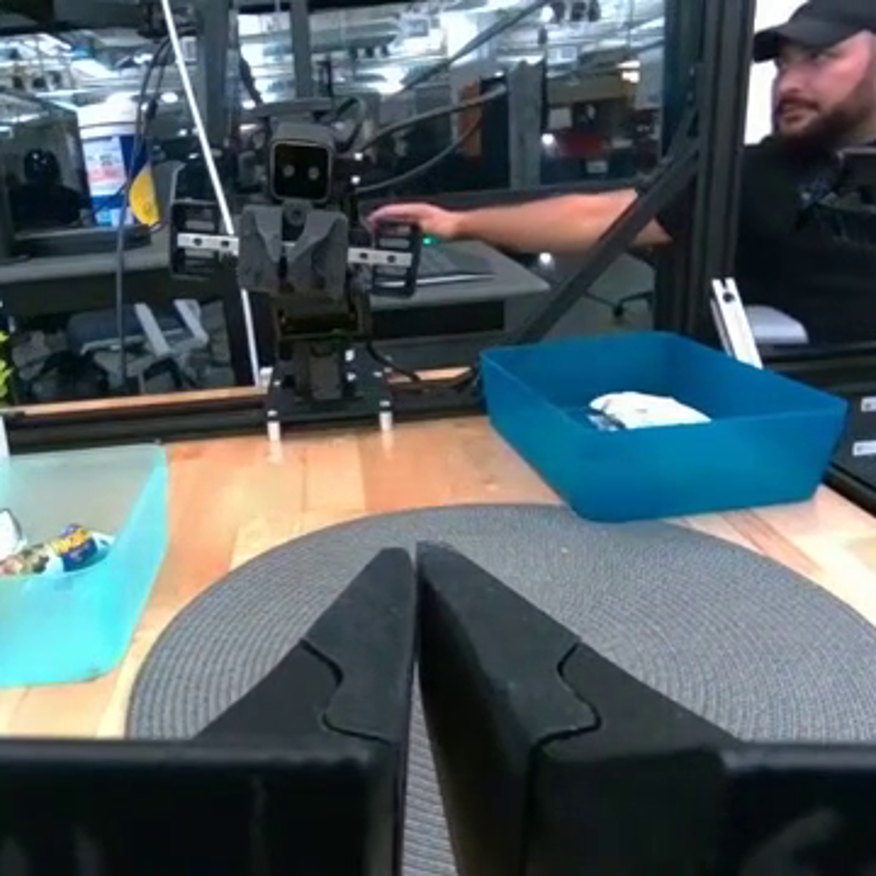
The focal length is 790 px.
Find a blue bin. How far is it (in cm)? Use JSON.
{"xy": [745, 461], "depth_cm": 52.1}
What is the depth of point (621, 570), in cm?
47.1
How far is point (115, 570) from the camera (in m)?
0.421
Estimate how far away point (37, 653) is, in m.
0.411
